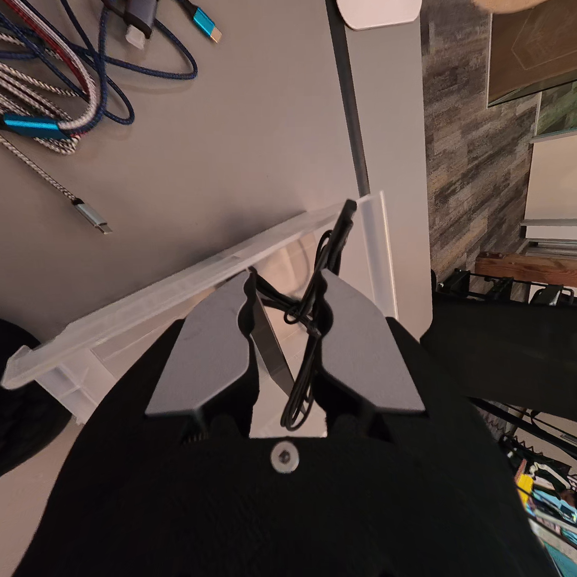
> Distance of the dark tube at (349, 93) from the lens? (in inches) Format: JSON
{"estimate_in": 11.8}
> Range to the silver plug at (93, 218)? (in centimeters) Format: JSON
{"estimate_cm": 17.5}
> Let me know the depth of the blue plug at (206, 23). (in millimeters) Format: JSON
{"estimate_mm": 196}
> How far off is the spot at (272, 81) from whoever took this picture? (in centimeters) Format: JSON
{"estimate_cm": 24.4}
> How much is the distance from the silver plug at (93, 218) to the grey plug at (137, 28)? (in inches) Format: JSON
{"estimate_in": 5.4}
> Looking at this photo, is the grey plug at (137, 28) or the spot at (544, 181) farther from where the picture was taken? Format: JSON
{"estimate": "spot at (544, 181)"}
